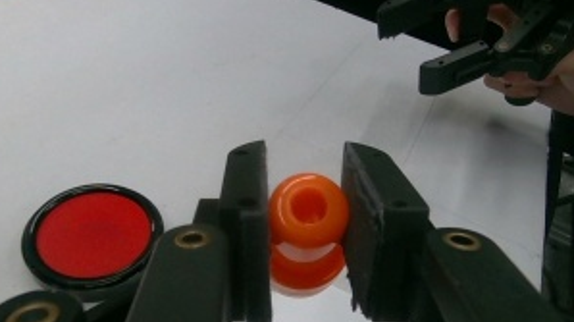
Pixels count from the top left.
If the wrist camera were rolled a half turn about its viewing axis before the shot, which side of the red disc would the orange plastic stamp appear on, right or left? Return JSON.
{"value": "left"}

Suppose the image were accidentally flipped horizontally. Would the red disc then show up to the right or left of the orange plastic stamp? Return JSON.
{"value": "right"}

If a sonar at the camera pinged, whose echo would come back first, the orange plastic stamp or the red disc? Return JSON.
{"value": "the orange plastic stamp"}

